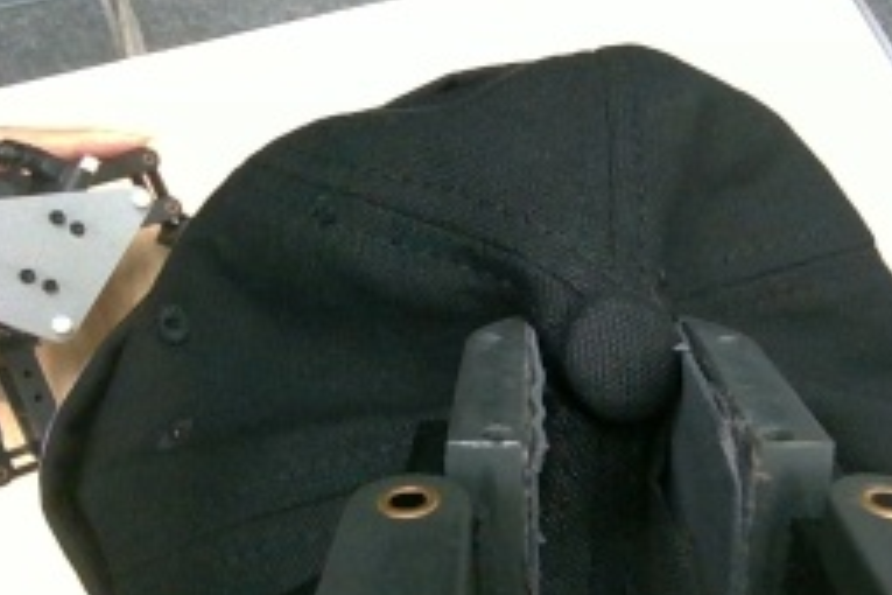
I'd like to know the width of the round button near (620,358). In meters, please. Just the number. 0.014
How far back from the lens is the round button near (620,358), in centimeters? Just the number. 9.7
